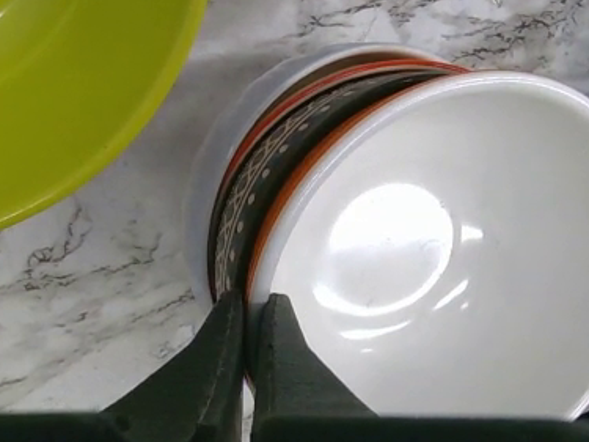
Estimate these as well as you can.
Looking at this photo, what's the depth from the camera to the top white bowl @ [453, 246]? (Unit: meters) 0.198 m
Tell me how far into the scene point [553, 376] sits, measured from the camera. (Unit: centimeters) 18.5 cm
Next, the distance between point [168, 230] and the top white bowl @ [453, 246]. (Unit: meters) 0.107 m
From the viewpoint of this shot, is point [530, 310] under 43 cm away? Yes
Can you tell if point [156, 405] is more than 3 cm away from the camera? Yes
